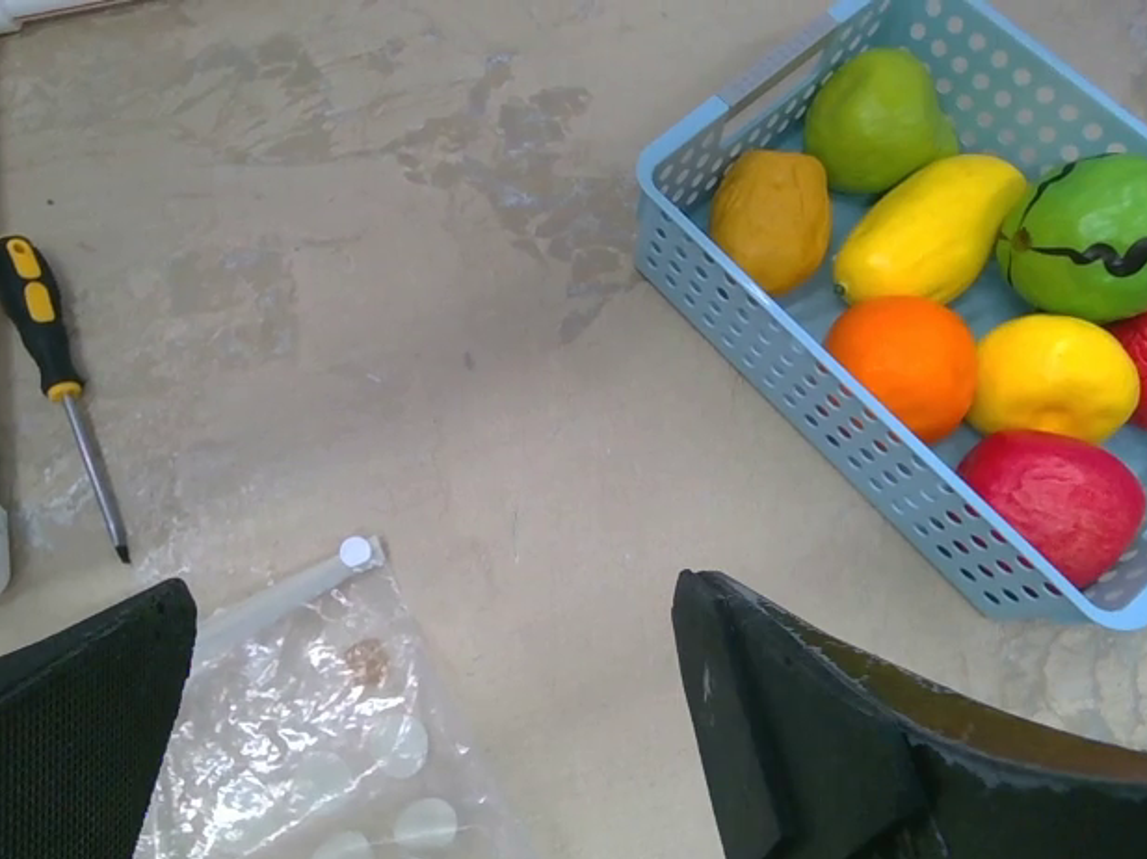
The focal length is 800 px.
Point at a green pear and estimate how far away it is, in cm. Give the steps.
Pixel: (878, 116)
Edge pixels: (842, 64), (904, 178)
Size in pixels = sqrt((904 - 842)**2 + (178 - 64)**2) = 130 px
Actual size ~ 7.0 cm
Distance = focal length * actual size / size in pixels = 800 * 7.0 / 130 = 43.1 cm
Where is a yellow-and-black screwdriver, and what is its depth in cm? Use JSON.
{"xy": [51, 363], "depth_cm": 42.7}
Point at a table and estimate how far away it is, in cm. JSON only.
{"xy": [432, 391], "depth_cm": 44.0}
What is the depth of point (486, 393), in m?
0.439
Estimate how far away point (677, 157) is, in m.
0.392
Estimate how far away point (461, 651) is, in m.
0.401
